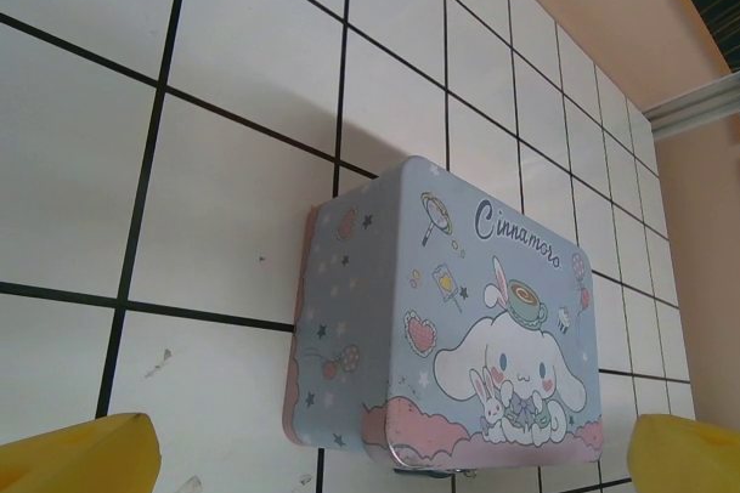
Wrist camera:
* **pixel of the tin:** column 448, row 318
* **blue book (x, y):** No blue book in this image.
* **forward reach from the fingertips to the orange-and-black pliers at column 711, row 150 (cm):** Not in frame.
